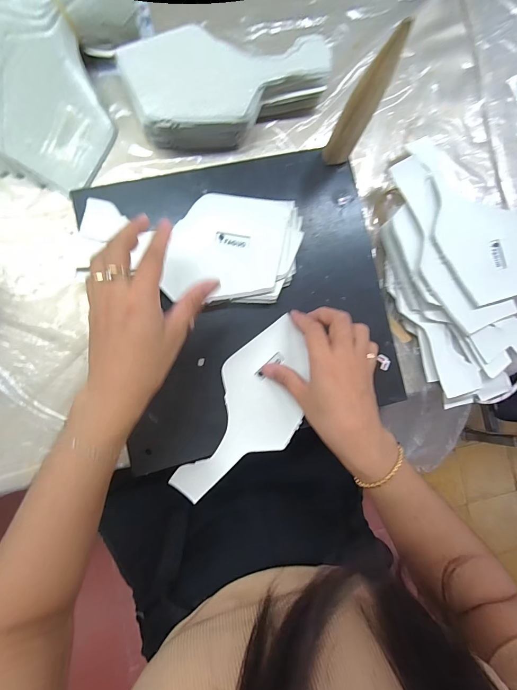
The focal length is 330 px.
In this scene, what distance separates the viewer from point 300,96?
0.37 metres

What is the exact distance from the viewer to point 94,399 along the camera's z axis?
0.24 m

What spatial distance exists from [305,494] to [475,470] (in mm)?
1057

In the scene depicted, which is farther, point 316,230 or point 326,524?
point 326,524

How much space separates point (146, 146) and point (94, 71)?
101 mm

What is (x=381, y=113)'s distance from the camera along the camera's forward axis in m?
0.40

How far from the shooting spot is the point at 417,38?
40.2 cm

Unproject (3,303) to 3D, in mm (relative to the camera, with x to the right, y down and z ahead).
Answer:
(-265, -43, 338)

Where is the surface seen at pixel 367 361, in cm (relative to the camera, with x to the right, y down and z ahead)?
(10.9, 1.6, 32.4)

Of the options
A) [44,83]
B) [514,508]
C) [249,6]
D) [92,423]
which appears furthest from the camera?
[514,508]

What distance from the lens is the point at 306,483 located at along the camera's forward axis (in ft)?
1.37

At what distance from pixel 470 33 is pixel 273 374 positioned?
501mm

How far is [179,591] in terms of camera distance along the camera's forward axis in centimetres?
34.8

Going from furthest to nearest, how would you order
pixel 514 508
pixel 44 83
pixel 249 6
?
pixel 514 508 → pixel 249 6 → pixel 44 83

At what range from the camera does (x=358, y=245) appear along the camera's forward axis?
0.36 metres

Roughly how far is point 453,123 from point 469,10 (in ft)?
0.48

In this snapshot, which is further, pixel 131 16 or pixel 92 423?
pixel 131 16

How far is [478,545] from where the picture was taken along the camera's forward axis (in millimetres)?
309

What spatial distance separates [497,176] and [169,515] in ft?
1.94

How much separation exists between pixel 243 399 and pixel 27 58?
1.266 feet

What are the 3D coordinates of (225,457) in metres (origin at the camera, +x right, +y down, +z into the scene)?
(-0.035, 0.118, 0.341)

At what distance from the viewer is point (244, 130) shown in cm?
35.3
